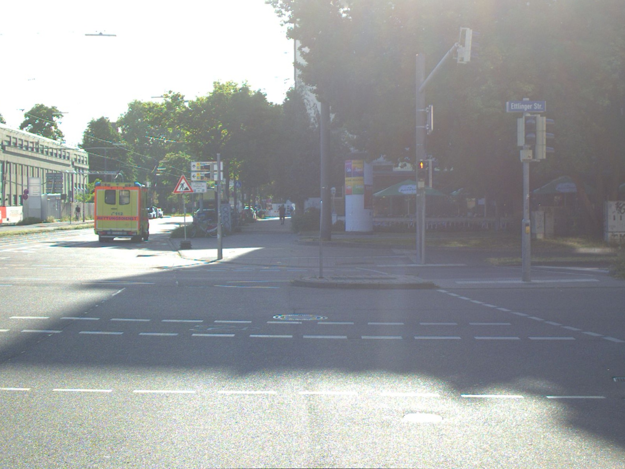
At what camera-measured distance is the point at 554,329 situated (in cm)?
1755

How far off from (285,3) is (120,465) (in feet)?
148

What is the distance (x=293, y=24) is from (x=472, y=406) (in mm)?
42448

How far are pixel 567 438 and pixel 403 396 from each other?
7.44 ft

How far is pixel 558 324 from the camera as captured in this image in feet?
59.8

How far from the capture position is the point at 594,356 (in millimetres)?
14728

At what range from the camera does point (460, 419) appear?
410 inches

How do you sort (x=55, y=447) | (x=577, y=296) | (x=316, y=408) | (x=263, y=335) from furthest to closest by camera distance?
(x=577, y=296) → (x=263, y=335) → (x=316, y=408) → (x=55, y=447)

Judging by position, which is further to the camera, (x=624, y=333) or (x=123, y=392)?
(x=624, y=333)

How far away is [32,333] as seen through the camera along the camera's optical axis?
16.2 m

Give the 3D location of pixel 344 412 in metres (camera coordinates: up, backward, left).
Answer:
(-1.40, -10.65, -0.25)

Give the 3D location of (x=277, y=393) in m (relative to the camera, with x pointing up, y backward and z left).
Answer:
(-1.38, -11.65, 0.31)

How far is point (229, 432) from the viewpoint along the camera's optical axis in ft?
31.1

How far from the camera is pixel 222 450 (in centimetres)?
881

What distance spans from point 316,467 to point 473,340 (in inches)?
325

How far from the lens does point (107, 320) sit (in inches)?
719

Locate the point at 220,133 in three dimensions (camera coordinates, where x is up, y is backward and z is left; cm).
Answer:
(573, -7640, 527)

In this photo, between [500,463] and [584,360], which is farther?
[584,360]

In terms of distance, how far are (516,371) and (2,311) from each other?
28.5ft

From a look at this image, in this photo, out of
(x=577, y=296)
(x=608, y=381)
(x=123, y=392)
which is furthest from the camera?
(x=577, y=296)

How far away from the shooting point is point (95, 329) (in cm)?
1697

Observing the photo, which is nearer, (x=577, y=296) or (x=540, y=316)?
(x=540, y=316)

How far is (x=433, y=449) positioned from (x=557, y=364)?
17.8 feet
